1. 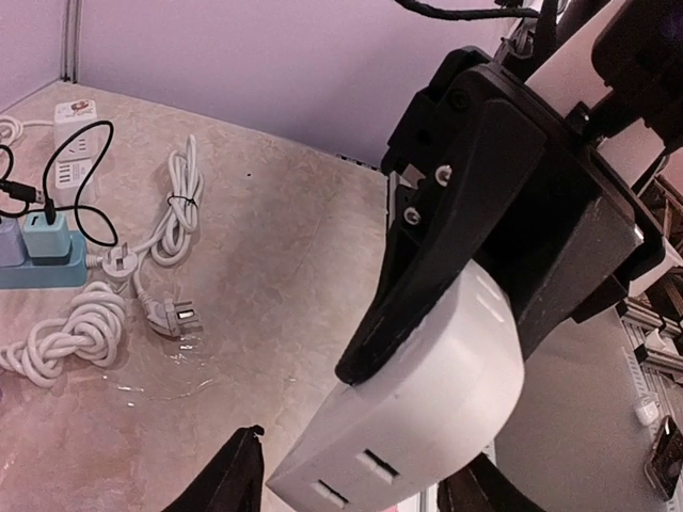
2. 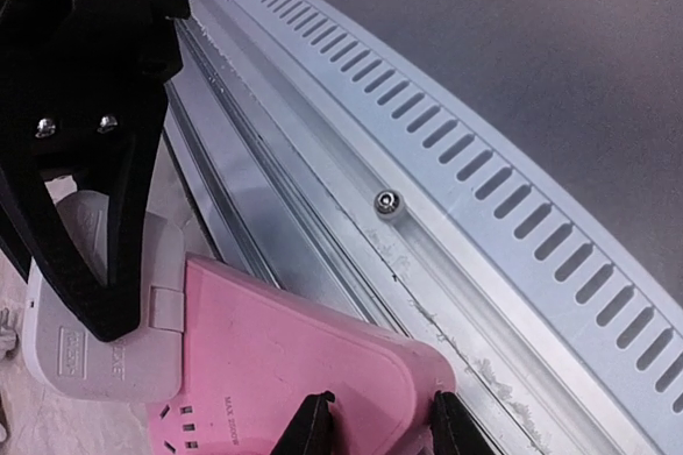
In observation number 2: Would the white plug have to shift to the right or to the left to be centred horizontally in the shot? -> right
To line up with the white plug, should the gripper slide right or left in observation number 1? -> left
